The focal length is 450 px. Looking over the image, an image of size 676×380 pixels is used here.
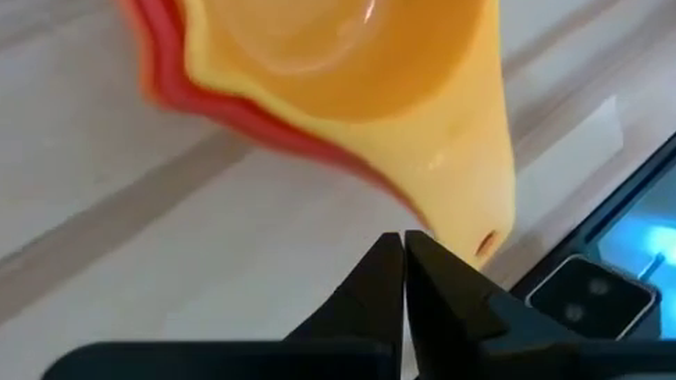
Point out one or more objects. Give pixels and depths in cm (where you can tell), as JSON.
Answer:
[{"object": "red cup", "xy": [156, 50]}, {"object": "yellow cup", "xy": [344, 14], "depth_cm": 13.3}]

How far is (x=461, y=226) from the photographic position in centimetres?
13.4

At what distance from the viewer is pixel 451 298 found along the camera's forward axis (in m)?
0.071

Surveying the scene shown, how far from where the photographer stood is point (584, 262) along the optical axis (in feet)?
0.729

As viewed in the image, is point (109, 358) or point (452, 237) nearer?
point (109, 358)

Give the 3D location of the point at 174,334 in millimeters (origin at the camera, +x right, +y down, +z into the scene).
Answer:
(-55, 49, 157)

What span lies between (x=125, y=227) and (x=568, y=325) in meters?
0.185

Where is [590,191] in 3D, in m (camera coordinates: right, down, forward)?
(0.152, 0.001, 0.262)

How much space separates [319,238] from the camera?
17.6 cm

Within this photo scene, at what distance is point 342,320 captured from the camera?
64 mm

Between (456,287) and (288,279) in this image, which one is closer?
(456,287)

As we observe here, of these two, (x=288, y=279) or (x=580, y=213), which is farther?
(x=580, y=213)

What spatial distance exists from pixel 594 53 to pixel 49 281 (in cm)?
26.0

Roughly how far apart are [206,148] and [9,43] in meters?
0.056

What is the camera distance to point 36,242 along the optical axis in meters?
0.129

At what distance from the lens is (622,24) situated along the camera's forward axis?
0.774ft

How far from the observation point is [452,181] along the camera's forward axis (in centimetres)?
12.4

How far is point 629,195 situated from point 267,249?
22.9cm
